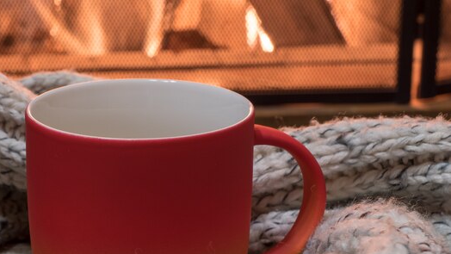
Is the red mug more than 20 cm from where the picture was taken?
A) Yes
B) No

A

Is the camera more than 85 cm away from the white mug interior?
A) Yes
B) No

B

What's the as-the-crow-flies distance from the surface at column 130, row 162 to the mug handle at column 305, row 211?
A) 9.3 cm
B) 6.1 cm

A

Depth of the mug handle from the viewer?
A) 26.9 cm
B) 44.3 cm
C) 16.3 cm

B

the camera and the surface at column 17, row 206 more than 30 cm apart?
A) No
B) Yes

B

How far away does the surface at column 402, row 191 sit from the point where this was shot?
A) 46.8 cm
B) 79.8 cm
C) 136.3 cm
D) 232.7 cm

A

